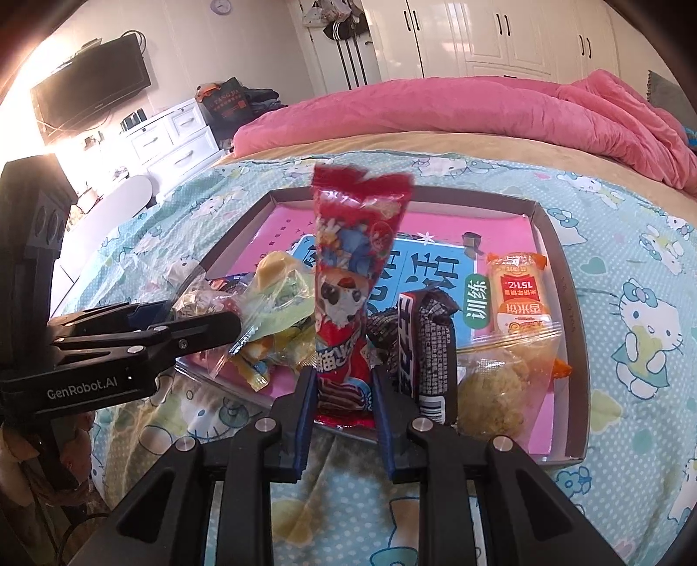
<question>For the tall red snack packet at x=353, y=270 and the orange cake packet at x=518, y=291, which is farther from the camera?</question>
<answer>the orange cake packet</answer>
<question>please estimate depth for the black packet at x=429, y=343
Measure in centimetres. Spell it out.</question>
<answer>ten centimetres</answer>
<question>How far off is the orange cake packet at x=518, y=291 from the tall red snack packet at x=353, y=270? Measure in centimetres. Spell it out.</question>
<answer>twelve centimetres</answer>
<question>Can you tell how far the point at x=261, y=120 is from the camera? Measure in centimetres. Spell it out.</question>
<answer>sixty-six centimetres</answer>
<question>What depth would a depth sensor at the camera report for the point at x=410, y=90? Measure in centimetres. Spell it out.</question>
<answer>forty-four centimetres</answer>
